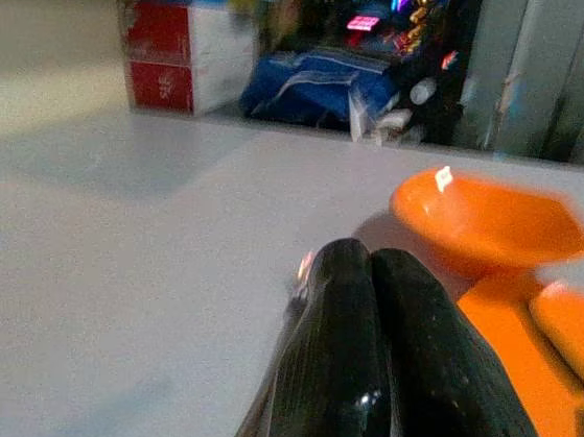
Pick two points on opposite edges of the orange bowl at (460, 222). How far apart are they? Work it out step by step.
Physical size ≈ 16.3 cm
Opposite edges: (390, 204), (583, 256)
Size in the image = √((583 − 390)² + (256 − 204)²) = 200 px
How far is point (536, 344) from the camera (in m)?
0.296
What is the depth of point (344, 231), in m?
0.427
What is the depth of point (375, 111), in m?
0.936
